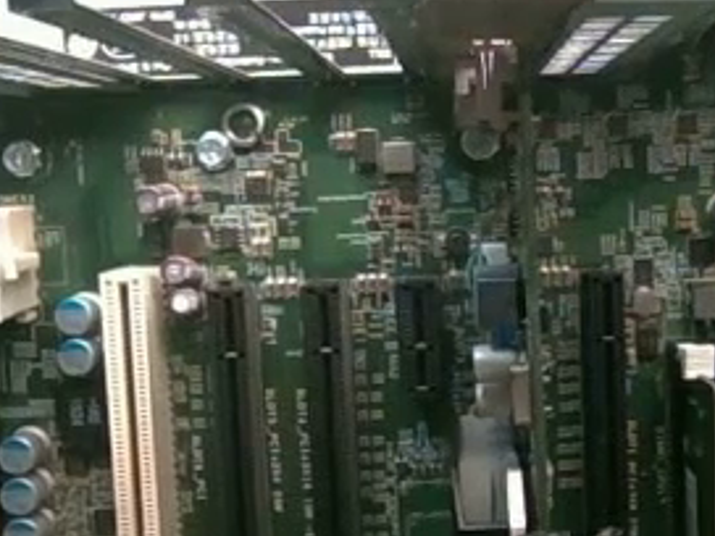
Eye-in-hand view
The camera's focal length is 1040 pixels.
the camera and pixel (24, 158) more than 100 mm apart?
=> yes
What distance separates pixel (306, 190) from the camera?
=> about 235 mm
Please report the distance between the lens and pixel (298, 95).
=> about 233 mm
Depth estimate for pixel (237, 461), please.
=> about 239 mm
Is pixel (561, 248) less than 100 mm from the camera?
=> no
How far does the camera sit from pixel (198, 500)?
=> about 242 mm
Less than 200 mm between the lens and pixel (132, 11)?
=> yes
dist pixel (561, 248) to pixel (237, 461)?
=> about 87 mm
